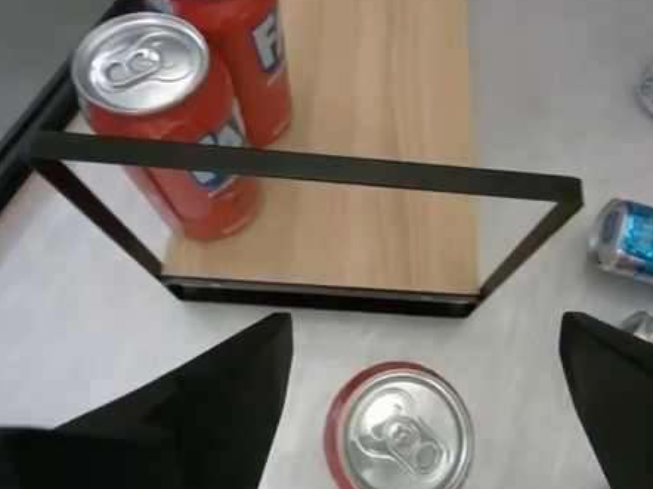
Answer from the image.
am I lined up on the upright red can @ [398, 439] to within 3 cm
True or false? -> false
Along the viewing direction, how far away is the upright red can @ [398, 439], in cm? -> about 18.9 cm
